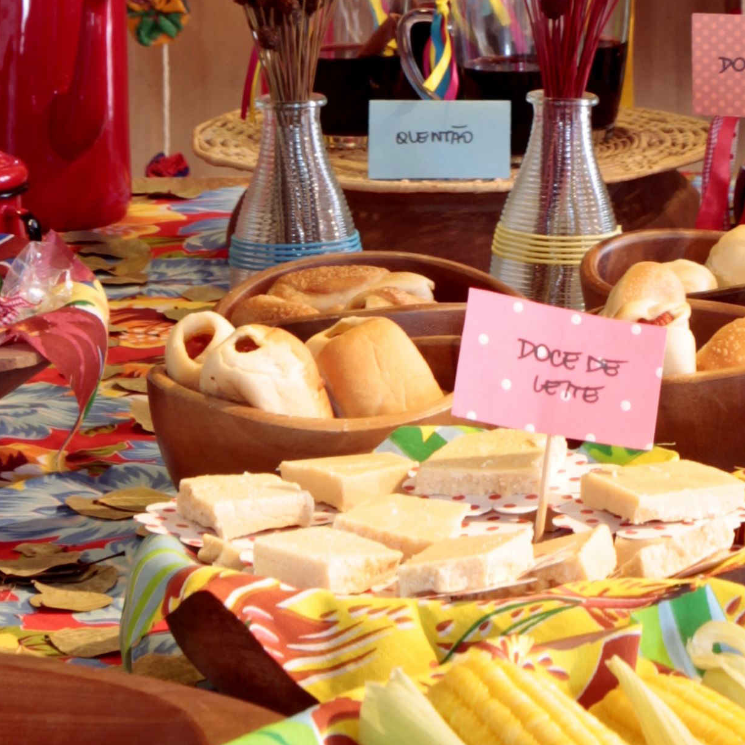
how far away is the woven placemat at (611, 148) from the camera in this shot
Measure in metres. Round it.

About 2.13 m from the camera.

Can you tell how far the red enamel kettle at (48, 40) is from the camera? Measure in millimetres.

The depth is 2107 mm.

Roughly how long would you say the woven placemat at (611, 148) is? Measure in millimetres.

My estimate is 359 mm.

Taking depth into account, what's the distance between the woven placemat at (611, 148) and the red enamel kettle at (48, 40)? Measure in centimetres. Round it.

Roughly 40 cm.

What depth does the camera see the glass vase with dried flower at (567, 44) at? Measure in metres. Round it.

1.77 m, roughly.

